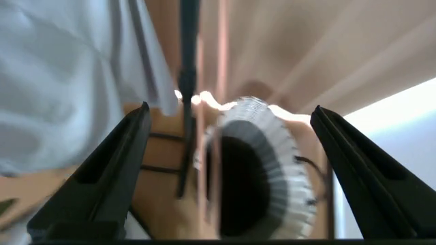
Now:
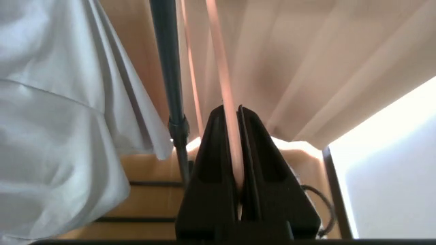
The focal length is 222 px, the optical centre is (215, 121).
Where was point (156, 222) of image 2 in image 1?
[150, 172]
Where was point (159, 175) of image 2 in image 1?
[158, 128]
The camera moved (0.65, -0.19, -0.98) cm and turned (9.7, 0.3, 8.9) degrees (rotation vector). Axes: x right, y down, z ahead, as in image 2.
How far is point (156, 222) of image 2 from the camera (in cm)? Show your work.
In image 1: (150, 172)
Lens distortion: small
Without the rotation = (150, 172) rotated by (-9.7, -0.3, -8.9) degrees = (157, 224)
Parallax in y = 224 − 222 = 2 px, too small to triangulate
Depth by eye ≈ 95.4 cm
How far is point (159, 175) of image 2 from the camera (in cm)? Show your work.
In image 1: (158, 128)
Lens distortion: small
Without the rotation = (158, 128) rotated by (-9.7, -0.3, -8.9) degrees = (160, 175)
Parallax in x = 160 − 159 = 1 px, too small to triangulate
Depth by eye ≈ 104.2 cm
